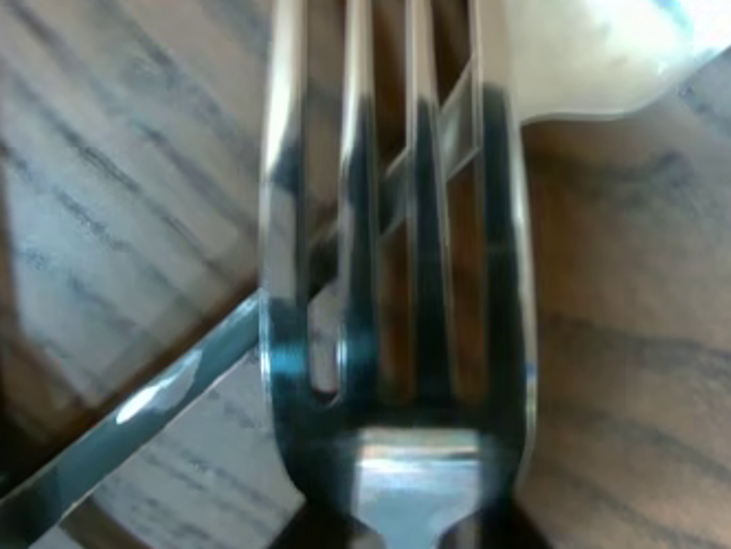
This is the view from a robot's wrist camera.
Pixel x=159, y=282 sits 0.083 meters from the camera.
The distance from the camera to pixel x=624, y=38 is 0.063 meters.
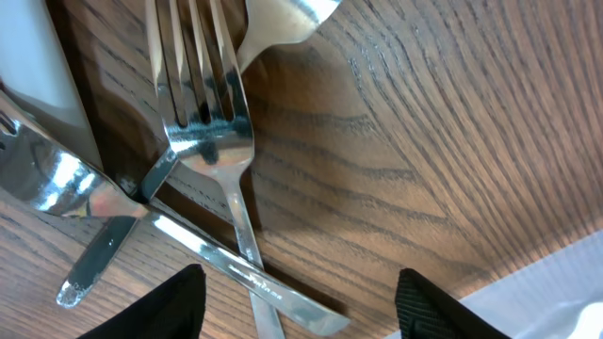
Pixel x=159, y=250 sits 0.131 meters from the camera.
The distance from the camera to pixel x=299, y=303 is 0.153 meters.
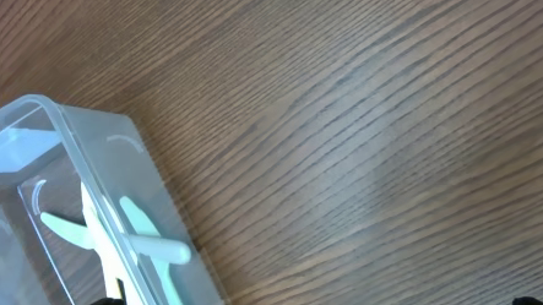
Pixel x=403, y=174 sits 0.306 meters from the camera.
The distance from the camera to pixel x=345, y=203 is 0.324 meters.
